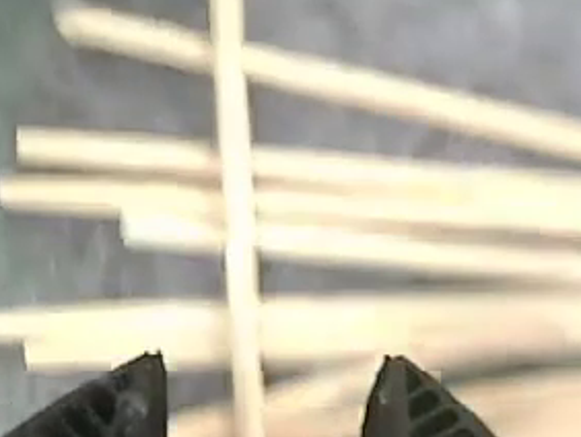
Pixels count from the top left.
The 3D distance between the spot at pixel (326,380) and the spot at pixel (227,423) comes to 2.2 cm.
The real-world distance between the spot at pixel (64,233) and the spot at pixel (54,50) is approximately 3.5 cm.
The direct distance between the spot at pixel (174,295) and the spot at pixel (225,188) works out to 2.4 cm.
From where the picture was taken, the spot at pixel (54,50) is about 17.2 cm away.
